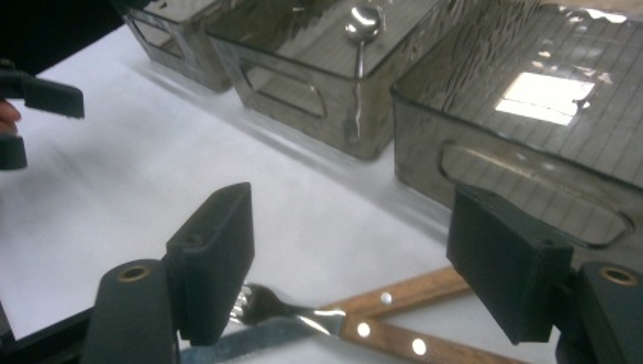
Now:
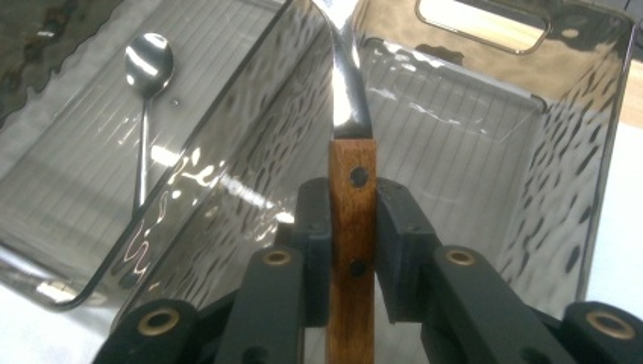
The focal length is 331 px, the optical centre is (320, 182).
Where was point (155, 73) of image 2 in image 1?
[371, 23]
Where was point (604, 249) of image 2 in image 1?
out of view
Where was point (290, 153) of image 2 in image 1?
[478, 67]
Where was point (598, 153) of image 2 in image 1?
out of view
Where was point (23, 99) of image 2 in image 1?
[284, 37]
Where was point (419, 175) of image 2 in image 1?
[601, 88]
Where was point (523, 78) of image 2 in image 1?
out of view
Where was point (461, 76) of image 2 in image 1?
out of view
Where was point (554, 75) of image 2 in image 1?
out of view
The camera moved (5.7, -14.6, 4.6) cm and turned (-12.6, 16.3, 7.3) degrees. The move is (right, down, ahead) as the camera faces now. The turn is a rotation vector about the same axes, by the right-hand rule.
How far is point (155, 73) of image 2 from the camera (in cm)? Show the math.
Match in image 1: (371, 23)
Lens distortion: small
Without the rotation = (371, 23) rotated by (12.6, -16.3, -7.3) degrees = (247, -80)
Shift in y = -80 − 73 = -153 px
Pixels from centre = -80 − 182 = -262 px
Depth = (focal length × move down − pixels from centre × move ahead) ÷ shift = (331 × (-14.6) − (-262) × 4.6) ÷ (-153) = (-4832.6 − (-1205.2)) ÷ (-153) = -3627.4 ÷ (-153) = 23.7 cm
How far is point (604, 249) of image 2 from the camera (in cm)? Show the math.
Match in image 1: out of view, so can't triangulate
Depth ≈ 21.0 cm
